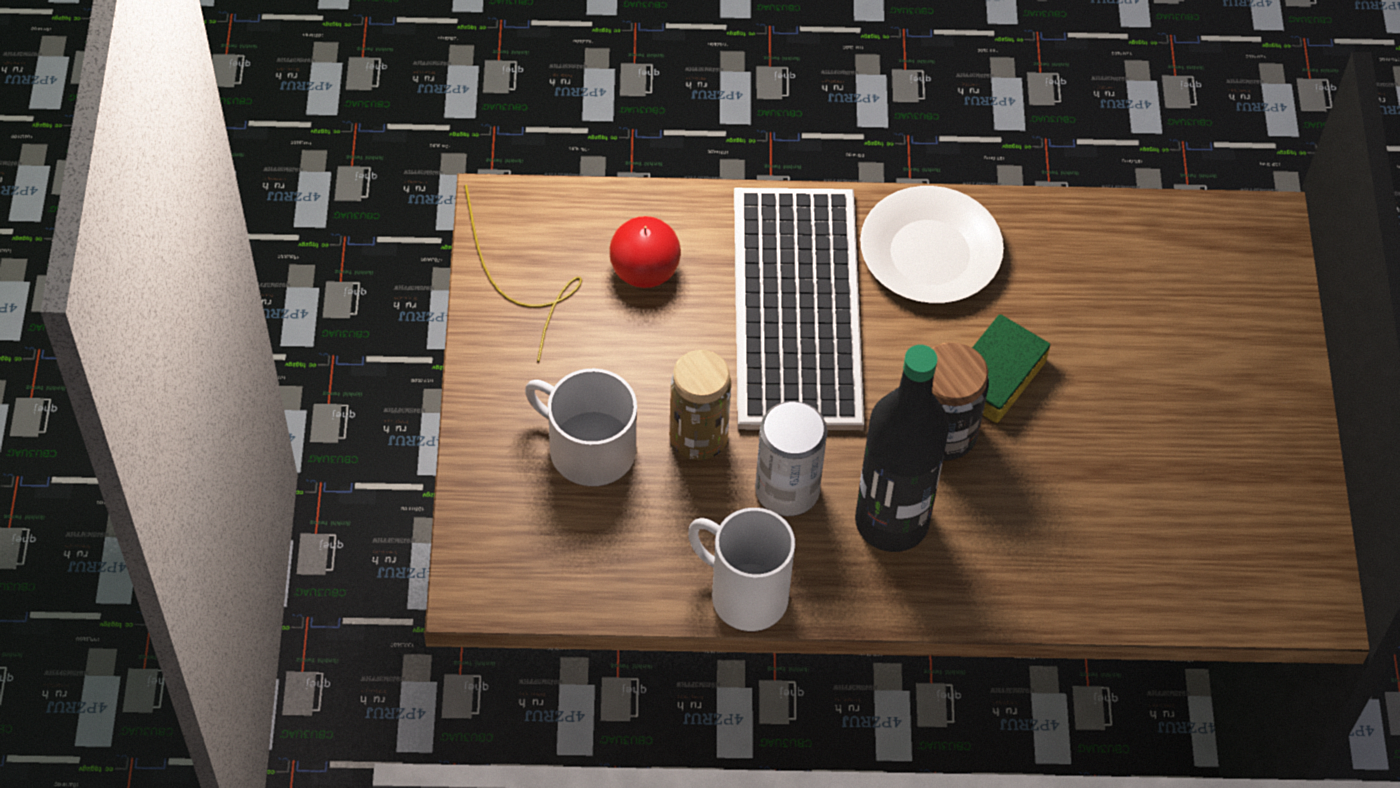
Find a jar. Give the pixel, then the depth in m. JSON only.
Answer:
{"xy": [700, 405], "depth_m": 2.596}

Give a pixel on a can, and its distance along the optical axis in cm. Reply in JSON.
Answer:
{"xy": [790, 458], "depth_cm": 255.3}

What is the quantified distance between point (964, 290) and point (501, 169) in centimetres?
111.6

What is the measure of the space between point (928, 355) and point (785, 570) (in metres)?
0.263

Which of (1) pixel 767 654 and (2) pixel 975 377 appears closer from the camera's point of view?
(2) pixel 975 377

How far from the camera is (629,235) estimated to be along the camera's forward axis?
2.751m

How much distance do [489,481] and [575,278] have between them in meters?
0.263

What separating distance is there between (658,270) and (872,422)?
0.368 m

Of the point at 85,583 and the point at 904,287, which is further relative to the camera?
the point at 85,583

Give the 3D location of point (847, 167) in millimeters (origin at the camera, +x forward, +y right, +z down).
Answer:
(3745, 211, -323)

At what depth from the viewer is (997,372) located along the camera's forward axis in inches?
106.85

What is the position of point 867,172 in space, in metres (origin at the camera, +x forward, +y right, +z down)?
(3.741, 0.239, -0.316)

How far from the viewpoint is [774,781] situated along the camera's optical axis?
87.69 inches

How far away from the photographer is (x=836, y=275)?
279.2 cm

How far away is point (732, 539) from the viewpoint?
2.564m

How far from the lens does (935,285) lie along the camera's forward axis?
2.804m

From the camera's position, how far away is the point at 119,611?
131.52 inches

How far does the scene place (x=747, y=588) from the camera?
2.510 metres
